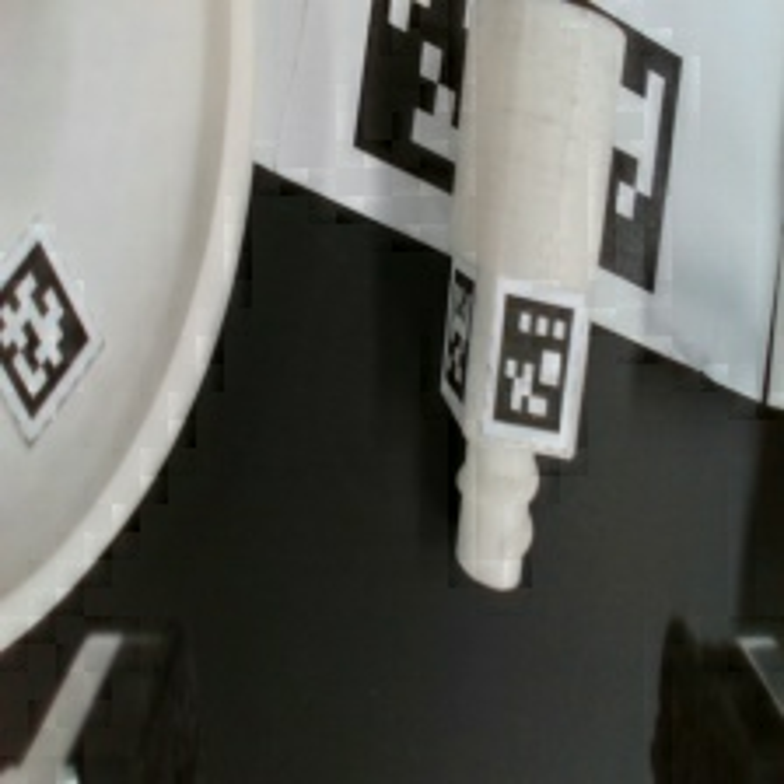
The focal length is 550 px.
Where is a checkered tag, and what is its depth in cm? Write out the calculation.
Position in the image: (540, 337)
Edge pixels: (493, 363), (583, 374)
Apparent size = sqrt((583 - 493)^2 + (374 - 363)^2) = 91 px
Physical size ≈ 2.5 cm
Depth = focal length * physical size / apparent size = 550 * 2.5 / 91 = 15.1 cm
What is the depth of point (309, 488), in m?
0.17
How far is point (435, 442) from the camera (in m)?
0.18
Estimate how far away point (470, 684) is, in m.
0.19
